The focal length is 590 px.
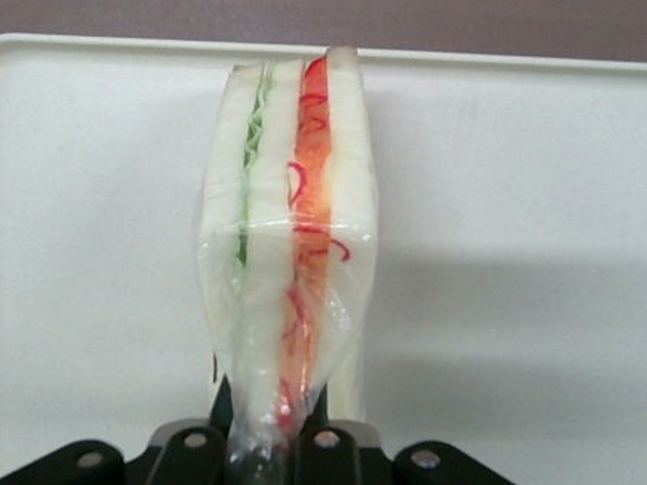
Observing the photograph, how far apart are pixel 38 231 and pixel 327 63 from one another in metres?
0.160

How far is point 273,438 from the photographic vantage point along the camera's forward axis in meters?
0.131

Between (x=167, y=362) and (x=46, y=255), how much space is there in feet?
0.242

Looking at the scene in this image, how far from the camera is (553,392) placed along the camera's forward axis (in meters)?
0.277

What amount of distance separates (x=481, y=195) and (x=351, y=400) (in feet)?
0.459

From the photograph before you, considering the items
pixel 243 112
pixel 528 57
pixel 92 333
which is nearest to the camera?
pixel 243 112

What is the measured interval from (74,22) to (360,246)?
18.9 centimetres

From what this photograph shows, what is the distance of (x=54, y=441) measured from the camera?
0.930 ft

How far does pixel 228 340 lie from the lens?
14.4cm

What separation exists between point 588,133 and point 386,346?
13.2cm

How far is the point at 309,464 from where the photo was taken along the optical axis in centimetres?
11.3

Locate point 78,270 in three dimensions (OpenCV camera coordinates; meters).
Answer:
(-0.112, 0.013, 0.272)

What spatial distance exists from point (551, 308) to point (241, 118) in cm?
17.1

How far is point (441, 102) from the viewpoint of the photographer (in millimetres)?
259

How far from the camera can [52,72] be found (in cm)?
25.9

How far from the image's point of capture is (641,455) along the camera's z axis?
0.280 meters

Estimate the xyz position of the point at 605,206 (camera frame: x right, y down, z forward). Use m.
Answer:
(0.127, -0.016, 0.265)

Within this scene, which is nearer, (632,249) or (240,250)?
(240,250)

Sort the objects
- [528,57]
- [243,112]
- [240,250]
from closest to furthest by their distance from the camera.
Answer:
1. [240,250]
2. [243,112]
3. [528,57]

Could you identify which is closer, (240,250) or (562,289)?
(240,250)

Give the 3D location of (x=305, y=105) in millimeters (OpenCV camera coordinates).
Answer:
(-6, -43, 185)

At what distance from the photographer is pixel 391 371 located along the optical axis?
0.276 meters
